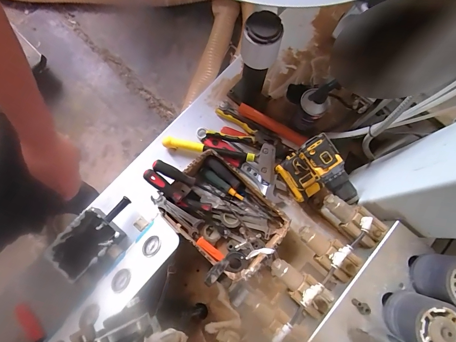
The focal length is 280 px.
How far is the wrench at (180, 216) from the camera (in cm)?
70.5
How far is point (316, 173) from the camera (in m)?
0.609
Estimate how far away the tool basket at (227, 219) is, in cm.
70.9
